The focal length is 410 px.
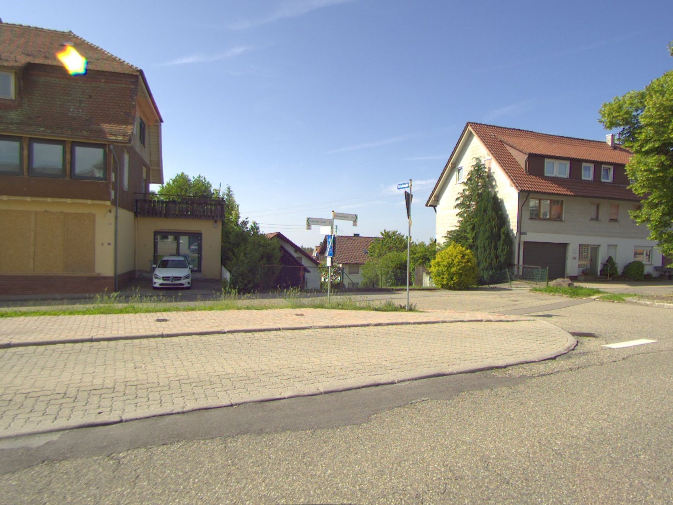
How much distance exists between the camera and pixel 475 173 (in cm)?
2970

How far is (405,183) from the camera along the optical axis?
40.1 ft

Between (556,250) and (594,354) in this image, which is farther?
(556,250)

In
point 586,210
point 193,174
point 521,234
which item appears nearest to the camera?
point 521,234

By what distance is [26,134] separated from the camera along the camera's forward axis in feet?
56.7

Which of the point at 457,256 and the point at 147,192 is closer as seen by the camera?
the point at 457,256

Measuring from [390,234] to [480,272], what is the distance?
25023 millimetres

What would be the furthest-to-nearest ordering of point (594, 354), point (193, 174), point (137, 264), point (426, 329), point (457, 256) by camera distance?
point (193, 174), point (137, 264), point (457, 256), point (426, 329), point (594, 354)

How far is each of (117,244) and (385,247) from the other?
1403 inches

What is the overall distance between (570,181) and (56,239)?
1206 inches

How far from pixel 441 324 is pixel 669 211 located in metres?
17.1

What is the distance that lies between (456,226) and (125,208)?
23.5m

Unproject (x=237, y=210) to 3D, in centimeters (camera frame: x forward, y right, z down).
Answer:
(3291, -791, -321)

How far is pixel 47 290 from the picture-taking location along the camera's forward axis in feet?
59.2

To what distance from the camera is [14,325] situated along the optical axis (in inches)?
255

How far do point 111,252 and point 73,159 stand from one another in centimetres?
422

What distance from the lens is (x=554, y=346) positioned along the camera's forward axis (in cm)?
735

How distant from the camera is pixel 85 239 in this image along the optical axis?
1858 centimetres

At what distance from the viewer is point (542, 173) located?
28.6 meters

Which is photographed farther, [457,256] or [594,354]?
[457,256]

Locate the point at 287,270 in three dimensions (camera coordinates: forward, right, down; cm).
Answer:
(3138, -372, 132)

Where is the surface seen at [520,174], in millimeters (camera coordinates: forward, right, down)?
(27566, 11988, -4922)

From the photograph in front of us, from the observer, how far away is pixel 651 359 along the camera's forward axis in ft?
21.7
